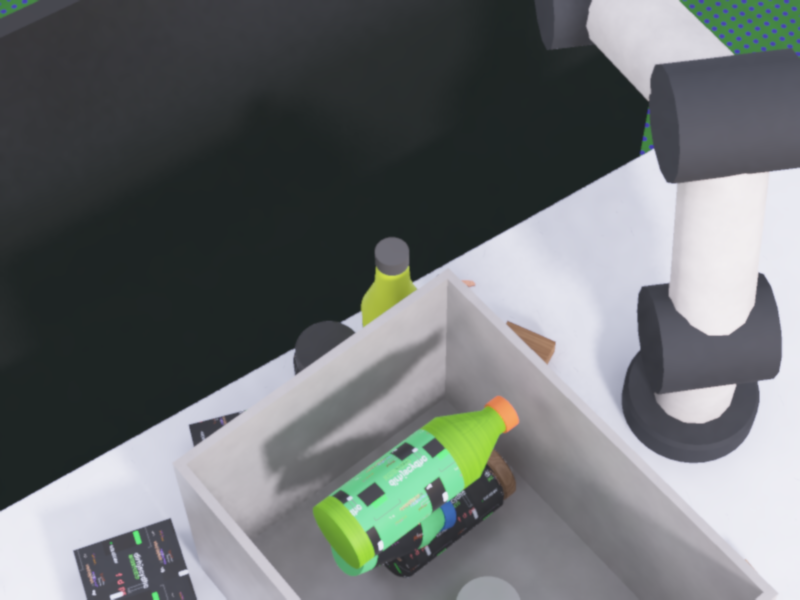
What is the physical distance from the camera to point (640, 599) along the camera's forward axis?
60.94 inches

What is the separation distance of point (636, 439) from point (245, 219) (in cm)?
51.1

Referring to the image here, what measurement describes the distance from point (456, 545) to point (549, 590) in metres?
0.097

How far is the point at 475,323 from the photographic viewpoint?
4.885ft

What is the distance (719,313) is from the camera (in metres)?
1.477

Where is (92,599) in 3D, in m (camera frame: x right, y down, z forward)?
(-0.278, 0.271, 1.523)

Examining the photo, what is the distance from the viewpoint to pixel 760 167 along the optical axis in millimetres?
1366

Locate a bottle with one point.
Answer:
[411, 481]

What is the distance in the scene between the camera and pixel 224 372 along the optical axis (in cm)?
208.6

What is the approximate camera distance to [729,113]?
1.332m

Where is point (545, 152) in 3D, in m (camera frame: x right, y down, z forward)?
(0.185, -0.188, 2.139)

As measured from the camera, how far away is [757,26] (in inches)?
110.63

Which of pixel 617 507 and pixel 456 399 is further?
pixel 456 399

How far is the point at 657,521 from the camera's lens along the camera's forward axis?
4.635 ft

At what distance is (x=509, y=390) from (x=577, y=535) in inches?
6.75

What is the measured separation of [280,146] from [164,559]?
0.485 meters

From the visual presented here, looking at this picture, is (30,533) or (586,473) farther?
(30,533)
